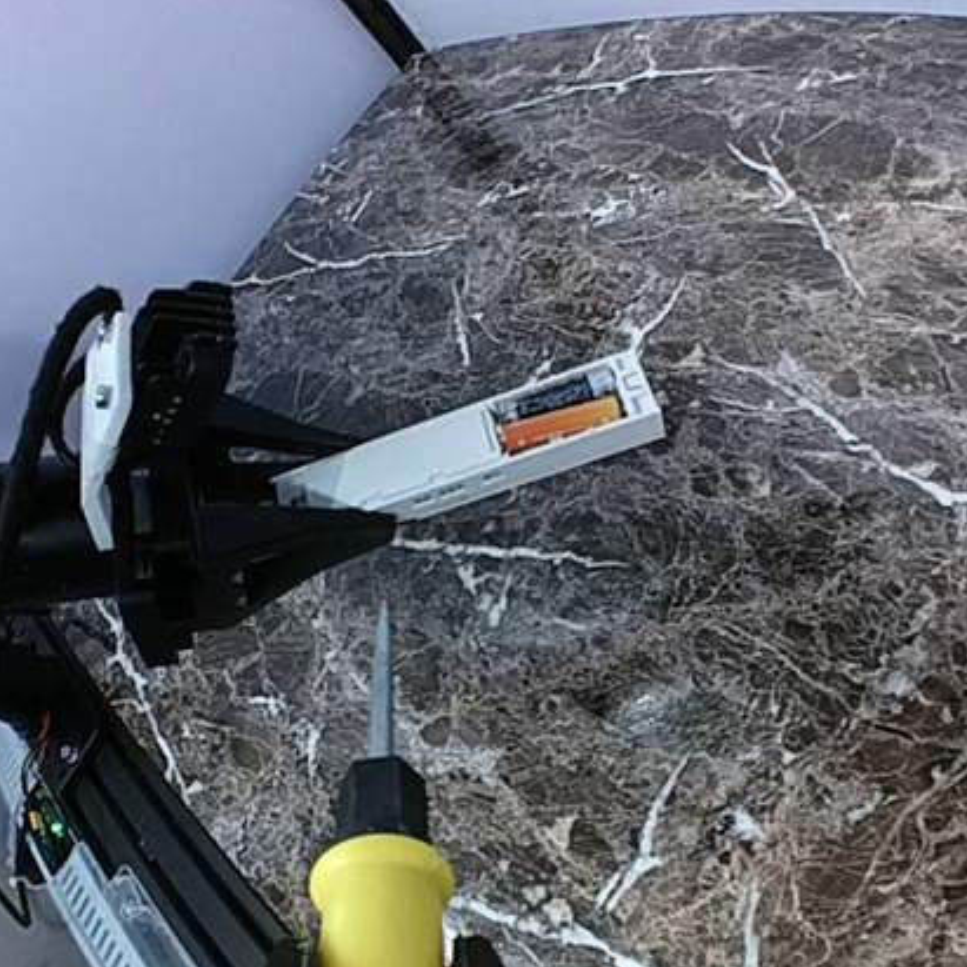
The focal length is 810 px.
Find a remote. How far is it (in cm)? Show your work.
Position in the image: (464, 457)
Edge pixels: (455, 410), (485, 497)
Size in the image = sqrt((485 - 455)^2 + (497 - 410)^2) = 92 px
Actual size: about 3.5 cm
Distance from the camera = focal length * actual size / size in the image = 810 * 3.5 / 92 = 30.8 cm
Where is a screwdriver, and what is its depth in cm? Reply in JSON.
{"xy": [384, 925], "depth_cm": 8.6}
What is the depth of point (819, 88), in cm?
41.1
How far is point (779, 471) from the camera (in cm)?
33.3
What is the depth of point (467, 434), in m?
0.290
